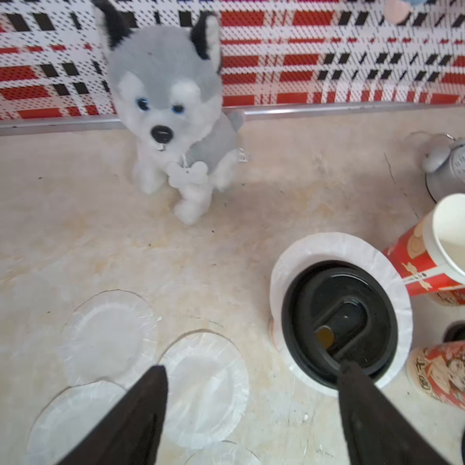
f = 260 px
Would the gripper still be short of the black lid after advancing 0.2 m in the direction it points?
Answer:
Nope
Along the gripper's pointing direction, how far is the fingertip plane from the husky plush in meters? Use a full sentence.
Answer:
The approach-axis offset between the TCP and the husky plush is 0.221 m.
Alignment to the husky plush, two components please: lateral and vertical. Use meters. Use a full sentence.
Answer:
Centering the claw on the husky plush means moving it 0.087 m left and 0.067 m up.
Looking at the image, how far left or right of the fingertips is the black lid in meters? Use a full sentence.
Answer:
The lateral move that lines the hand up with the black lid is 0.065 m right.
